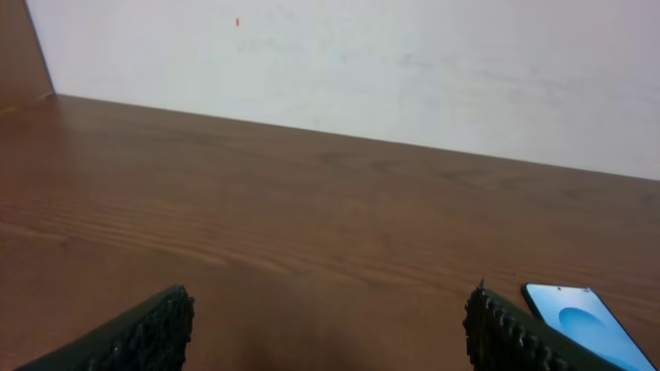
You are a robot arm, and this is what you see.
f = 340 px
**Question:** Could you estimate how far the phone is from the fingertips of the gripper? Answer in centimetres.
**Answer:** 32 cm

